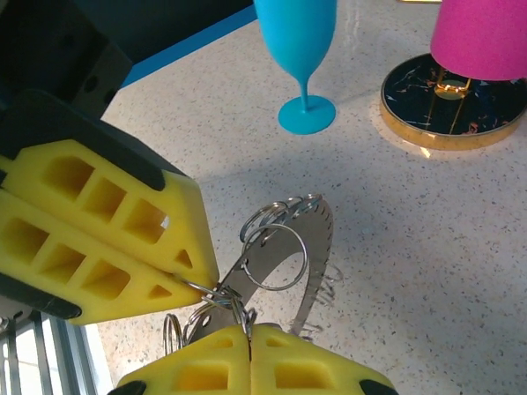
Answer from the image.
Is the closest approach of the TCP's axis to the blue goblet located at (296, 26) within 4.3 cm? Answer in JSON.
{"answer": false}
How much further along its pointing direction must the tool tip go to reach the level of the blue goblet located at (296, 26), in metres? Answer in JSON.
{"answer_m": 0.299}
